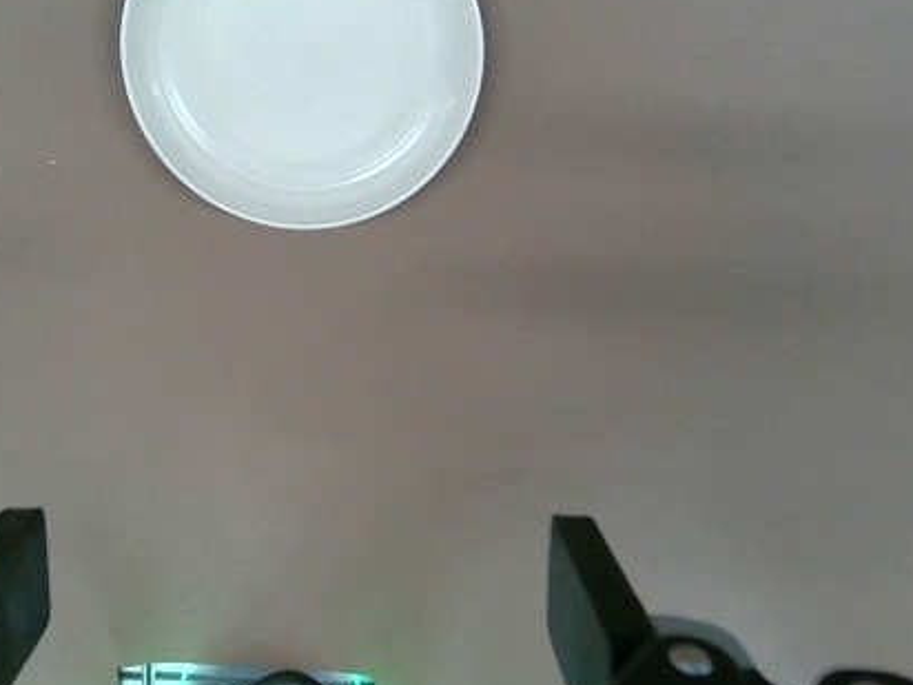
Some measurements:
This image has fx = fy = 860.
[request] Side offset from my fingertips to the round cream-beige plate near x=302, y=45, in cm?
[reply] Maybe 2.0 cm to the left.
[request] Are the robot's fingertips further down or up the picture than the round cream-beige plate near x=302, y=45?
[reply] The robot's fingertips are further down in the picture.
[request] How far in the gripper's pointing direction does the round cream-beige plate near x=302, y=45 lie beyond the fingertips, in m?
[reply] Still 0.336 m.
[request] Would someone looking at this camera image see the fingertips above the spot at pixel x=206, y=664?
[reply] Yes.
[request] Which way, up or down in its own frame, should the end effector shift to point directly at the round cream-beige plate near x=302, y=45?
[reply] Shift up.
